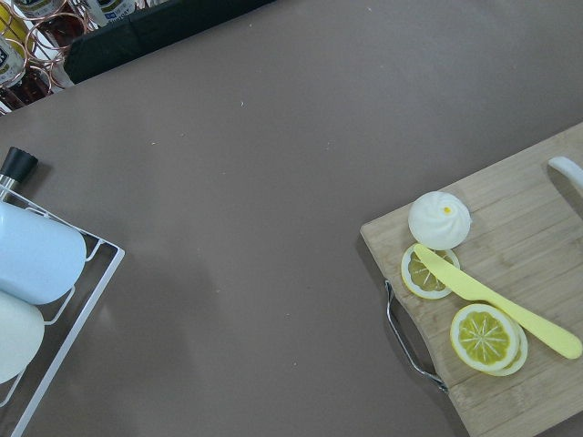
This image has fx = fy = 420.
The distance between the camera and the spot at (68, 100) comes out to 55.2 cm.
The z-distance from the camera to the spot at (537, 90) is 50.4 cm.
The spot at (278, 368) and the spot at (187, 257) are 15.4 cm apart.
